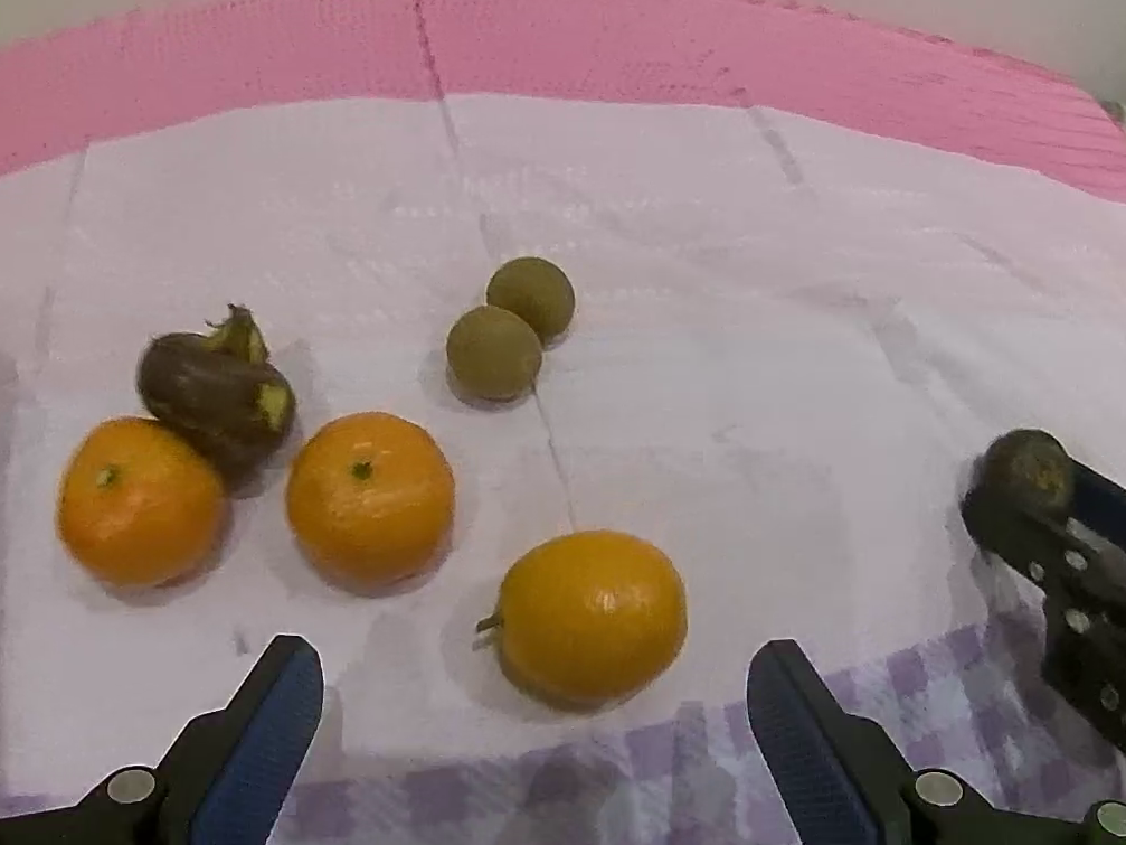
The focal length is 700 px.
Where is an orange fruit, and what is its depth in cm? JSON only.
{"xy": [370, 489], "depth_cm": 14.2}
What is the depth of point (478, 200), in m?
0.226
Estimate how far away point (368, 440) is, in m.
0.145
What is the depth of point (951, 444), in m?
0.204
